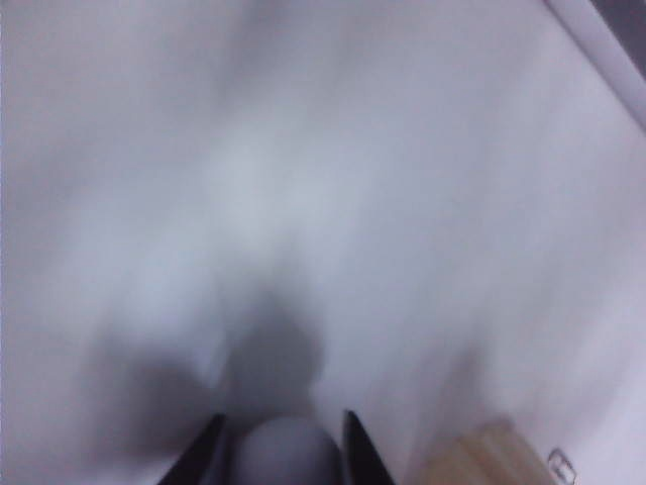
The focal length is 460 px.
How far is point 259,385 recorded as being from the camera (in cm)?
10.6

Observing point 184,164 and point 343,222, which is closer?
point 184,164

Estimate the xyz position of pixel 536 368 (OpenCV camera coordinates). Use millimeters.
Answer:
(72, 44, 162)

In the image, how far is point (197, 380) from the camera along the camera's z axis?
9.8 cm

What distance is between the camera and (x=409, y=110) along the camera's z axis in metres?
0.109

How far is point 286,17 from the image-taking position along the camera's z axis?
89 mm

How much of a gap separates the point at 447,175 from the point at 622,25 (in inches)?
2.78

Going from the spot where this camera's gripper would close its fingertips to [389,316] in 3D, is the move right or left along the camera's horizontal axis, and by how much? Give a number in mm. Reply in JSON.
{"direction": "right", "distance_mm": 25}

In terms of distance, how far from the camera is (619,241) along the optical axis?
0.559 ft

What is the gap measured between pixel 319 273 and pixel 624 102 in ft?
0.398

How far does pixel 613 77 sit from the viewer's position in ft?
0.472

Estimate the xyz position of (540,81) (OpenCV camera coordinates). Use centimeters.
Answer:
(5.9, -4.6, 13.0)

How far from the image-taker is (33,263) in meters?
0.077

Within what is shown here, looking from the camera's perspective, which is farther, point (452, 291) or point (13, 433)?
point (452, 291)

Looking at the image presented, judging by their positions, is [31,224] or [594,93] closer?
[31,224]

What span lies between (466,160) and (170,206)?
7.7 cm

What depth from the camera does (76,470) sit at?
0.089 meters

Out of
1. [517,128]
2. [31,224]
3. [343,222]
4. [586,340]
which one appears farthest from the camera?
[586,340]

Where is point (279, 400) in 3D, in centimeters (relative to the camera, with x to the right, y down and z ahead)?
(-1.3, 3.7, 11.0)

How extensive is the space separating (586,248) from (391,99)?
0.100 m

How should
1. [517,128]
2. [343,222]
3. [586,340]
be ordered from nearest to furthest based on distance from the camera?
[343,222] < [517,128] < [586,340]

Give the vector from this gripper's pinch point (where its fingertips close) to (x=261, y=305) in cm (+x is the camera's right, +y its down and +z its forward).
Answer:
(-0.6, -2.4, 0.6)

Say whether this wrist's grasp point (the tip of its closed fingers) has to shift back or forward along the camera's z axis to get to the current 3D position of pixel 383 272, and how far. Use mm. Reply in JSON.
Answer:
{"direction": "forward", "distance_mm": 22}

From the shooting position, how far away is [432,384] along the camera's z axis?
13.7 cm

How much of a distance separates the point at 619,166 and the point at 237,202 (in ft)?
0.449

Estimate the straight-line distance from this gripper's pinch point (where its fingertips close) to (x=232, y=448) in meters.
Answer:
0.014
